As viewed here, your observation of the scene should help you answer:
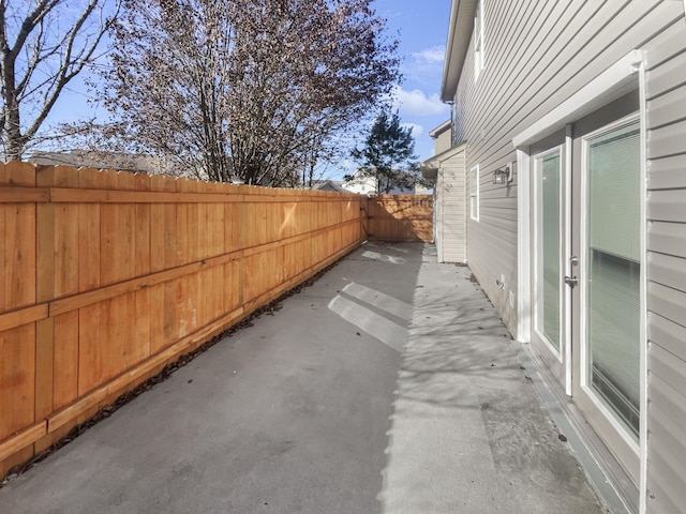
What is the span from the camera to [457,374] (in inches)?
144

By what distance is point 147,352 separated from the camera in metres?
3.34

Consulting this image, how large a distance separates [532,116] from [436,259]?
7621 millimetres

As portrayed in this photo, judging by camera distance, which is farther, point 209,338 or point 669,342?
point 209,338

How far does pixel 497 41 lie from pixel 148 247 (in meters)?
4.99

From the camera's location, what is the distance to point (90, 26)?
6.50 meters

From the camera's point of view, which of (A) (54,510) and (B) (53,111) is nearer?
(A) (54,510)

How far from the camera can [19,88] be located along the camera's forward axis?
5730 mm

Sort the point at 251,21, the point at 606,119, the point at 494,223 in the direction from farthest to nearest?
the point at 251,21 → the point at 494,223 → the point at 606,119

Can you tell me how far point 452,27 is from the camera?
8.18 metres

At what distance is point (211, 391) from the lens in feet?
10.8

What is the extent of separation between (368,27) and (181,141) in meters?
5.23

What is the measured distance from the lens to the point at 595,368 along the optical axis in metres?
2.62

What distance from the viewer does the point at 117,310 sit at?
2959 millimetres

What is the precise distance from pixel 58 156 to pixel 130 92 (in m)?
2.11

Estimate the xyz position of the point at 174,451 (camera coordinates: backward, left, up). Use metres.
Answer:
(-2.45, 1.00, -1.16)

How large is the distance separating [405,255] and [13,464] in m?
10.7

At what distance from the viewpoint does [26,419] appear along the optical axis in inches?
89.0

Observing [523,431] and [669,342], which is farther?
[523,431]

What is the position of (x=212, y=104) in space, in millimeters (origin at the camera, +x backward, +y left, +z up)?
(-7746, 2449, 2873)

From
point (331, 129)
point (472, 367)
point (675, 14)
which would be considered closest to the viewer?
point (675, 14)

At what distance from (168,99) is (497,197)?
631 cm

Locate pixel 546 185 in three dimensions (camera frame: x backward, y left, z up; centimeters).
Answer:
(-362, -179, 63)
